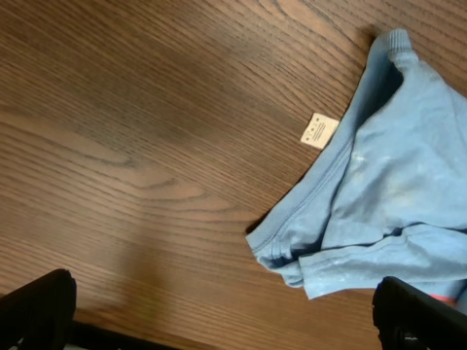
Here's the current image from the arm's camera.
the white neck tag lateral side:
Right
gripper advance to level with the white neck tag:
17.8 cm
